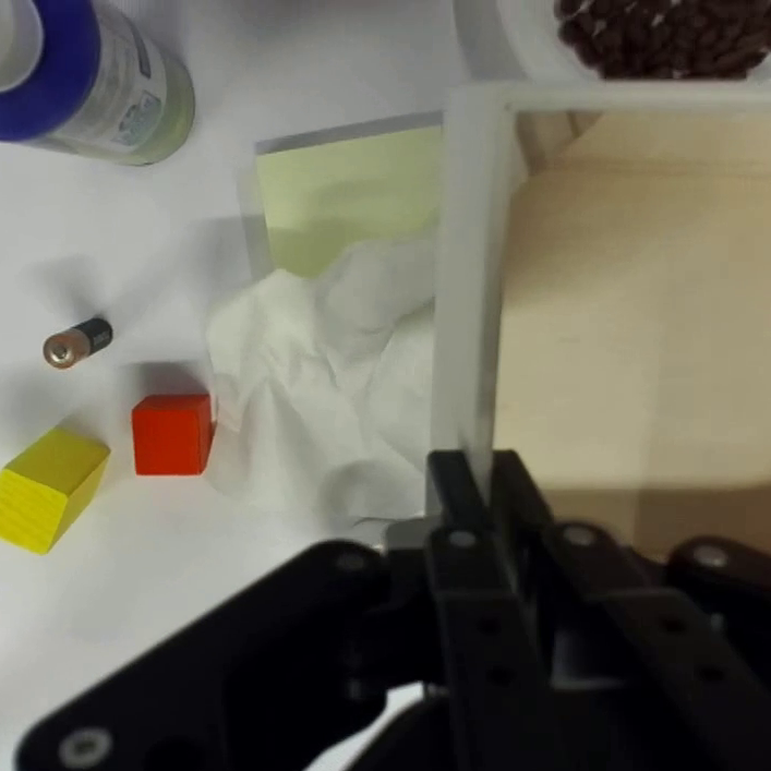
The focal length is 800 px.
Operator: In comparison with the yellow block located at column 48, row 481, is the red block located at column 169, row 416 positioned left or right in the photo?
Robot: right
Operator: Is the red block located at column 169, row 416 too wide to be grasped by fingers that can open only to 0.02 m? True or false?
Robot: true
